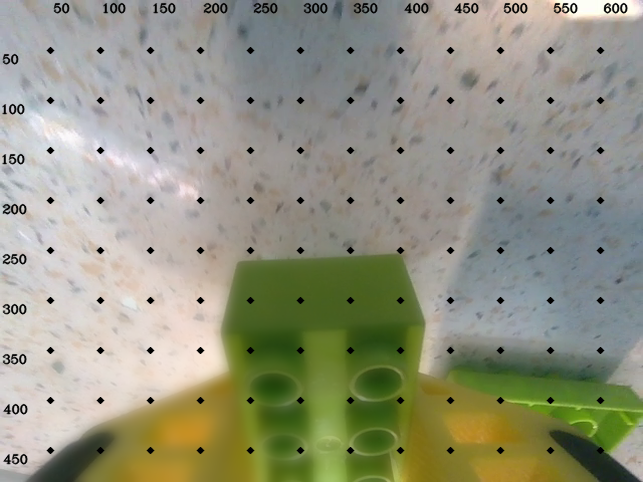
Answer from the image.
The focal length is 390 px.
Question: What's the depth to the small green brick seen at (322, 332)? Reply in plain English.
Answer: Estimated at 6.2 centimetres.

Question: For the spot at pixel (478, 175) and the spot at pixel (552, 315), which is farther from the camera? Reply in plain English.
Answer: the spot at pixel (552, 315)

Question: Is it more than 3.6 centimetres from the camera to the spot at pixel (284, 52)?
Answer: yes

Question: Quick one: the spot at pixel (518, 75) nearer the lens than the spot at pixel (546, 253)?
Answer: yes

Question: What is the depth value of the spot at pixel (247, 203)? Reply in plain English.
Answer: It's about 9.4 centimetres away.

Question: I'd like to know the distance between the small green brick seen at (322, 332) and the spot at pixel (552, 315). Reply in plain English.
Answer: ~8.9 centimetres

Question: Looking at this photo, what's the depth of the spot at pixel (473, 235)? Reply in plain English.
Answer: That's 10.2 centimetres.

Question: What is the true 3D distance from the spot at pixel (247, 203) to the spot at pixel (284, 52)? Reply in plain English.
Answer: It comes to 3.4 centimetres.

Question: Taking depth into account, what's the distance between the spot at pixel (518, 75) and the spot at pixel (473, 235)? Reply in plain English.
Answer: Around 3.9 centimetres, point to point.

